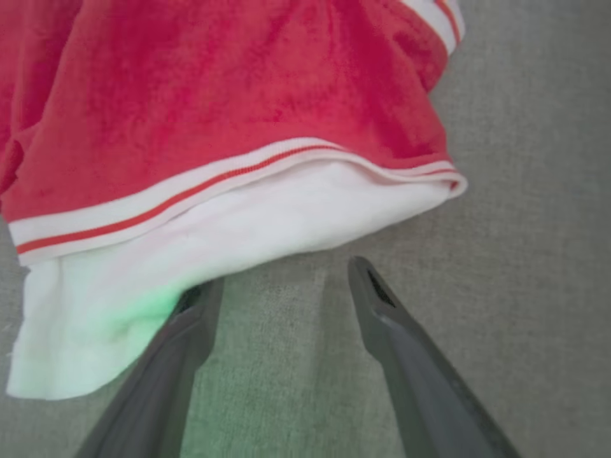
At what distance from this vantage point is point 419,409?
64mm

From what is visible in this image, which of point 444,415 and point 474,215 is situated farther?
point 474,215

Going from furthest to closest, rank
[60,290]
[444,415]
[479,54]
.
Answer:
[479,54] → [60,290] → [444,415]

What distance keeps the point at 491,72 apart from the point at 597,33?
62 mm

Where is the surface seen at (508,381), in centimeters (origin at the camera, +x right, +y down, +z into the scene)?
(7.6, 5.7, 12.1)

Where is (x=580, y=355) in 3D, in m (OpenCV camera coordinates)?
(0.105, 0.048, 0.123)

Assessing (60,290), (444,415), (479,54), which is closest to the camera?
(444,415)

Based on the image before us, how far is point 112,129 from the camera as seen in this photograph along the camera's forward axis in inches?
4.31

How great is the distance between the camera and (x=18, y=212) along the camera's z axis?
0.107m

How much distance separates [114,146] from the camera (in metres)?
0.110

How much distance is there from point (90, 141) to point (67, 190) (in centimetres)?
2.0

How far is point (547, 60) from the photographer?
143 millimetres

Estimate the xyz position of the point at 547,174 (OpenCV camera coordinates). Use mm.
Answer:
(100, -23, 134)

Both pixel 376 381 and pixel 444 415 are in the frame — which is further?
pixel 376 381

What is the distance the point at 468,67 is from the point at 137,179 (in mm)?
147

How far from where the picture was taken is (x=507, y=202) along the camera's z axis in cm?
13.1

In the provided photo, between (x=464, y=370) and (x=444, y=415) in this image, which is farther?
(x=464, y=370)

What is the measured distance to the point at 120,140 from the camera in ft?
0.362

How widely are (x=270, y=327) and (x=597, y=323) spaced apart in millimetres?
128

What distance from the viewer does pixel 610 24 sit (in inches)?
5.84

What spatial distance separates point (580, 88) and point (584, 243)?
7.1cm

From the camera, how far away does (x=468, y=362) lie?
12.1 cm
